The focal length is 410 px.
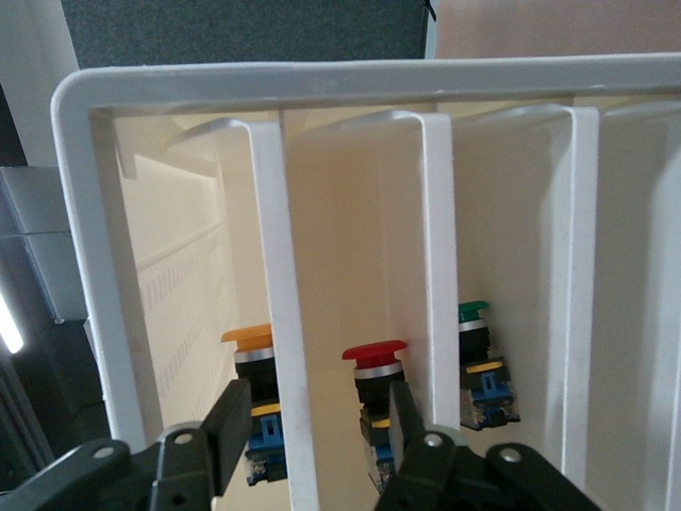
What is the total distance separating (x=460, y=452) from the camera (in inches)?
4.63

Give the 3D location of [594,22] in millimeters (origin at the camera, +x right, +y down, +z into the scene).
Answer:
(171, -162, 279)

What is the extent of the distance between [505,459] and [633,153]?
0.631 feet

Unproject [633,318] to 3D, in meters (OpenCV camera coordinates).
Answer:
(0.164, 0.033, 0.231)

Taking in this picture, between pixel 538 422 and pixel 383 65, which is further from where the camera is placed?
pixel 538 422

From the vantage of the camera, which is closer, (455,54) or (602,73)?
(602,73)

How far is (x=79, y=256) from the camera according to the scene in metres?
0.14

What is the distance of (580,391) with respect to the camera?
0.19 m

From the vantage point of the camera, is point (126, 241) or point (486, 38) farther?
point (486, 38)

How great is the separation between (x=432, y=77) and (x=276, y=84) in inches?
2.30

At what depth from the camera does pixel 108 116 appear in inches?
5.68

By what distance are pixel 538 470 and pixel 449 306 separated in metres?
0.08

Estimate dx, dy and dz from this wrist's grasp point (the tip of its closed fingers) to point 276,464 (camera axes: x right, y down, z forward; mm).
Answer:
(-24, 40, 41)

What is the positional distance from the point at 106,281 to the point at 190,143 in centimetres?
7.9

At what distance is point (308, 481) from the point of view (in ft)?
0.54

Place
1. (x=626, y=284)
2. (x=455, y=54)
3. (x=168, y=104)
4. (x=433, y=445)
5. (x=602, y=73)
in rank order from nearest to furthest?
1. (x=433, y=445)
2. (x=168, y=104)
3. (x=602, y=73)
4. (x=626, y=284)
5. (x=455, y=54)

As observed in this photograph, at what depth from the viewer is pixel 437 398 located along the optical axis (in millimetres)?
181

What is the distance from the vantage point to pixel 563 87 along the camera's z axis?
16.6 cm

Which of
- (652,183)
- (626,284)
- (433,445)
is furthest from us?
(626,284)

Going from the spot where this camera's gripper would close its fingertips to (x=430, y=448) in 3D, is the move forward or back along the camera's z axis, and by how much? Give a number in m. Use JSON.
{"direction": "back", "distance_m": 0.053}

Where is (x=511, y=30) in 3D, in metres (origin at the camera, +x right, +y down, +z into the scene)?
(0.153, -0.210, 0.374)

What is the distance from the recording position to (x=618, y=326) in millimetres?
240

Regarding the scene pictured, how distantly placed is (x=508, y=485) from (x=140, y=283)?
0.494ft

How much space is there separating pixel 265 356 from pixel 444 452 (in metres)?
0.12

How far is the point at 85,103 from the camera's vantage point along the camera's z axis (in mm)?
137

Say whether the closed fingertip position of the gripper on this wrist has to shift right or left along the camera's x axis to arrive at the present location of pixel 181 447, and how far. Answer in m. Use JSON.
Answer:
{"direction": "left", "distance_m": 0.034}

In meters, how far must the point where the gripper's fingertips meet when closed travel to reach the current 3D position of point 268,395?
0.06
